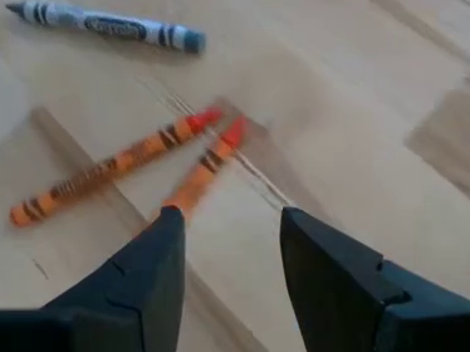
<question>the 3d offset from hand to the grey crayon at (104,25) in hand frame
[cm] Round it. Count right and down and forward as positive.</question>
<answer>[-5, -5, +9]</answer>
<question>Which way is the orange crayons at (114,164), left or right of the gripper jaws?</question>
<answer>left</answer>
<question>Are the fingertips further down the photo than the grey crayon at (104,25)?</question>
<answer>yes</answer>
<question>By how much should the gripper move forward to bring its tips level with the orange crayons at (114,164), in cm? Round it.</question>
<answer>6</answer>
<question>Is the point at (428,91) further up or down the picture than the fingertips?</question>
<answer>up</answer>
